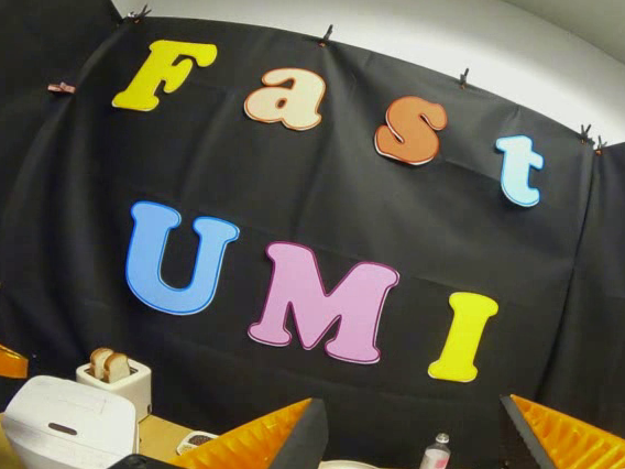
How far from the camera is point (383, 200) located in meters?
0.948

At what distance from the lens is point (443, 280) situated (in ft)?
2.972

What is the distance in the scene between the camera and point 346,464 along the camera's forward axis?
0.696 m

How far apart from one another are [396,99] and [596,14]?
1.589 meters

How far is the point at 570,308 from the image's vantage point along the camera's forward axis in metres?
0.860

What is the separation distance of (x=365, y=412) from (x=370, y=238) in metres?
0.549

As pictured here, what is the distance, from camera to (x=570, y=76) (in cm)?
124.2

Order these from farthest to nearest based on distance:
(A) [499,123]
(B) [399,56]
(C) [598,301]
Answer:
1. (B) [399,56]
2. (A) [499,123]
3. (C) [598,301]

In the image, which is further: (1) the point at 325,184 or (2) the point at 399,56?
(2) the point at 399,56

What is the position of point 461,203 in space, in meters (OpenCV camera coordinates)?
(0.426, -0.106, 0.948)

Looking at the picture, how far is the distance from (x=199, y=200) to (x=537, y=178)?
1.050 metres

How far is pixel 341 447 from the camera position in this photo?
2.737ft

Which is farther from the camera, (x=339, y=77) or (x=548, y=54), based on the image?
(x=548, y=54)

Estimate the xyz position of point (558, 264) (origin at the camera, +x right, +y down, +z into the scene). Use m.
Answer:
(0.768, 0.109, 0.914)

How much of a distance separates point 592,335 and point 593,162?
0.742 meters

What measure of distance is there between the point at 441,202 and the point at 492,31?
1181 mm

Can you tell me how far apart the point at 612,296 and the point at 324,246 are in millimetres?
859

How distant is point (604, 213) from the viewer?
857mm

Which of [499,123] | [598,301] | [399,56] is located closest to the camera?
[598,301]

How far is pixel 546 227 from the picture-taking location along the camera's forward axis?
3.072 feet

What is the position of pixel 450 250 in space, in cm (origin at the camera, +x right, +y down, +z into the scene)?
(38.0, 5.0, 92.0)

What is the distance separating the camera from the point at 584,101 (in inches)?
47.80
